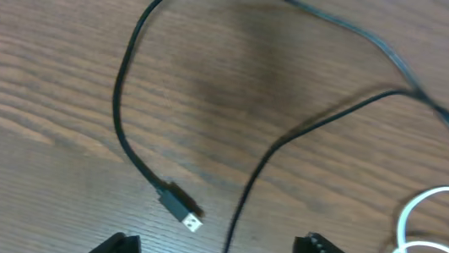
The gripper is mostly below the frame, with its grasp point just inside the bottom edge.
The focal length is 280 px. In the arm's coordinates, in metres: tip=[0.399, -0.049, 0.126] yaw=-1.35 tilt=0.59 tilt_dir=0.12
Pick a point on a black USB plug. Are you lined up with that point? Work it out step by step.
Black USB plug: at (180, 204)
Where the gripper would land: (206, 214)
Error right in the picture ≈ -0.022 m
Error up in the picture ≈ 0.009 m
Picture right, in the arm's axes = (cos(yaw), sin(yaw)) = (cos(-1.35), sin(-1.35)) = (0.219, -0.976)
Picture up, in the arm's axes = (-sin(yaw), cos(yaw)) = (0.976, 0.219)
Move = error right × picture right + error up × picture up = -0.022 × (0.219, -0.976) + 0.009 × (0.976, 0.219) = (0.004, 0.023) m
Goal = tip + move = (0.399, -0.049) + (0.004, 0.023) = (0.403, -0.026) m
Length of the move = √(0.004² + 0.023²) = 0.023 m
Lined up (within 0.02 m)? 0.023 ≥ 0.02, so no
